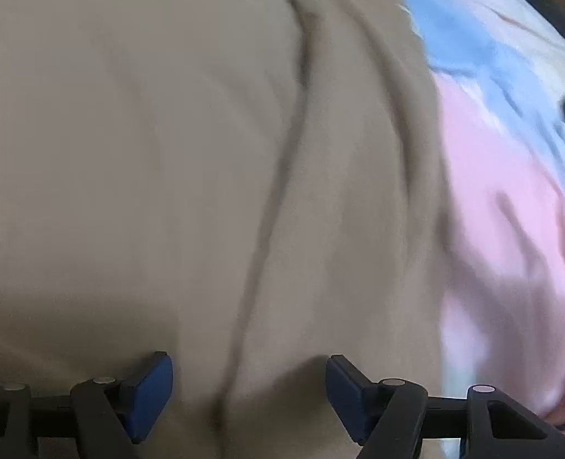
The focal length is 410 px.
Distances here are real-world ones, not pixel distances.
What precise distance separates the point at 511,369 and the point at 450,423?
20.5 centimetres

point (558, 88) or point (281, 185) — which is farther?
point (558, 88)

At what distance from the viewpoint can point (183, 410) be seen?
0.136 meters

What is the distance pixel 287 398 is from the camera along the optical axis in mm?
150

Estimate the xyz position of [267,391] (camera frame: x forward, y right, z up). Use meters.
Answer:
(0.148, -0.005, -0.061)

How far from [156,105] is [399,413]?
0.155 meters

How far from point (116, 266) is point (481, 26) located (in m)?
0.518

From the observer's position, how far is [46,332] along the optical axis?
12.0cm

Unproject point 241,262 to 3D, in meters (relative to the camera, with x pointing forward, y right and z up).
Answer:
(0.163, -0.016, -0.013)

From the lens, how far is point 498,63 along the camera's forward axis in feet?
1.358

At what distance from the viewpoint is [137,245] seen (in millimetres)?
146

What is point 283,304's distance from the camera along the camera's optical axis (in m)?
0.161

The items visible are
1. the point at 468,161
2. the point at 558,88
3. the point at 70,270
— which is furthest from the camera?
the point at 558,88

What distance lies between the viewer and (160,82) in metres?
0.178

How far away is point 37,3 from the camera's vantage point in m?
0.164

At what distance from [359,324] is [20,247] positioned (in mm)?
139

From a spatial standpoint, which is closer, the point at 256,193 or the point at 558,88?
the point at 256,193

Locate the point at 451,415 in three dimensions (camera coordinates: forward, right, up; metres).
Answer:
(0.086, 0.042, -0.043)

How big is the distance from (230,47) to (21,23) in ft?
0.365

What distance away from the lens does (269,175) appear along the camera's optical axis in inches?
7.27

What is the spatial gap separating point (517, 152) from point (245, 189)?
291 millimetres

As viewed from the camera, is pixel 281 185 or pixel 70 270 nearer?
pixel 70 270

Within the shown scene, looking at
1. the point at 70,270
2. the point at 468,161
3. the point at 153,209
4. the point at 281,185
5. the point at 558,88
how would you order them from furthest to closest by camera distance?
the point at 558,88, the point at 468,161, the point at 281,185, the point at 153,209, the point at 70,270
